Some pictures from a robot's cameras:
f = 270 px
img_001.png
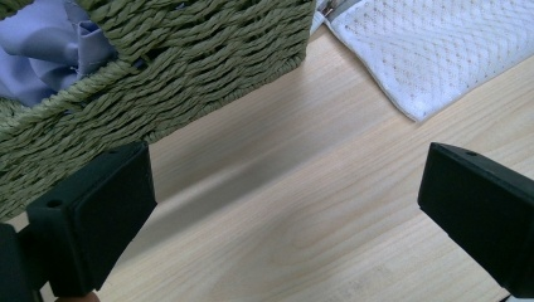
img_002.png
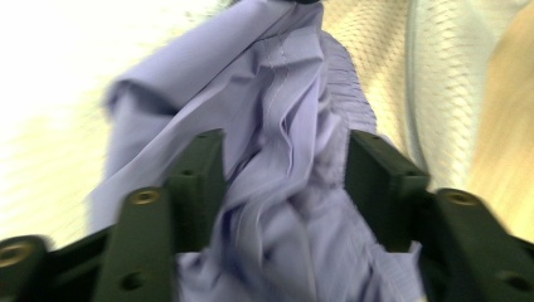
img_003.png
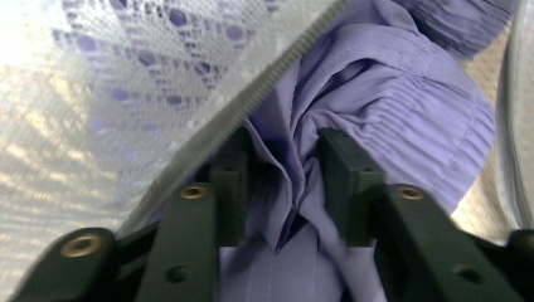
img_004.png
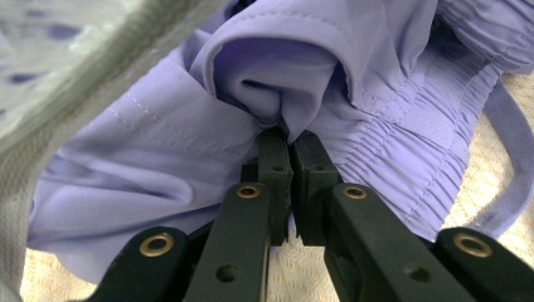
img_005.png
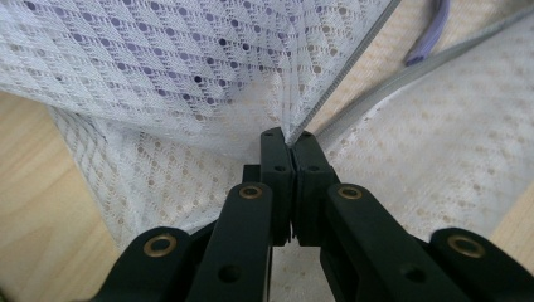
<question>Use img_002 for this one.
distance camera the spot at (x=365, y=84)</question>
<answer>20.4 cm.</answer>
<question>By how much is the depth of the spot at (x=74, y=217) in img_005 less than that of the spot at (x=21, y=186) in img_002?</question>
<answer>4.0 cm.</answer>
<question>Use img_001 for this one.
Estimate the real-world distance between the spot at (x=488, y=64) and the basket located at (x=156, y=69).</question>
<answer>19.6 cm.</answer>
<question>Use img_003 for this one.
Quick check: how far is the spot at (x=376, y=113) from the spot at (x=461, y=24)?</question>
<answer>6.0 cm.</answer>
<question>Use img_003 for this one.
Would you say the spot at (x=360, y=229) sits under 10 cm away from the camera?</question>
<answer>Yes.</answer>
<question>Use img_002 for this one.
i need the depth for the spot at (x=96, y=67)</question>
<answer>18.7 cm.</answer>
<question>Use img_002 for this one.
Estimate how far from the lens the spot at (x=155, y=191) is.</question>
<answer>7.0 cm.</answer>
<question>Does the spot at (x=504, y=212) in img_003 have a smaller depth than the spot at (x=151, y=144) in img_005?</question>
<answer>No.</answer>
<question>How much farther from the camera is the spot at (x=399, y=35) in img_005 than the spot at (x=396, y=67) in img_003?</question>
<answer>3.3 cm.</answer>
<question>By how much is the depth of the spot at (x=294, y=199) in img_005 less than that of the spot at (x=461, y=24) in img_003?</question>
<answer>3.1 cm.</answer>
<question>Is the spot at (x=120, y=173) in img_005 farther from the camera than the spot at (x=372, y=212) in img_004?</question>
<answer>Yes.</answer>
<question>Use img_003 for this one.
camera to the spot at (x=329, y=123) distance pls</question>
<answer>10.3 cm.</answer>
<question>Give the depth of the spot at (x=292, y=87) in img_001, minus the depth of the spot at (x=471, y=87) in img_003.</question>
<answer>5.9 cm.</answer>
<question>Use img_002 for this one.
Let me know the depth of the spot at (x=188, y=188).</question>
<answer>7.3 cm.</answer>
